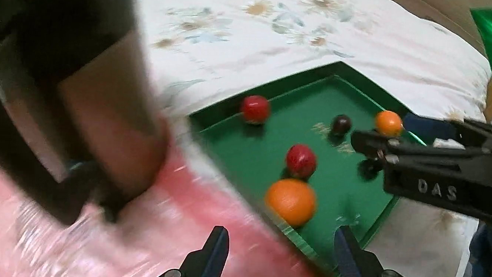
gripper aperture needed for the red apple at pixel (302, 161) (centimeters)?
It measures about 3.3 cm.
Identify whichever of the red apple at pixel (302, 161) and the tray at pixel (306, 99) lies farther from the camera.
The tray is the farther one.
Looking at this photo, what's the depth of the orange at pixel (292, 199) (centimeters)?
I'd say 18.7 cm.
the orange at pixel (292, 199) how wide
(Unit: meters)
0.043 m
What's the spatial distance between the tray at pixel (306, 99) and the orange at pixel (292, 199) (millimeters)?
194 mm
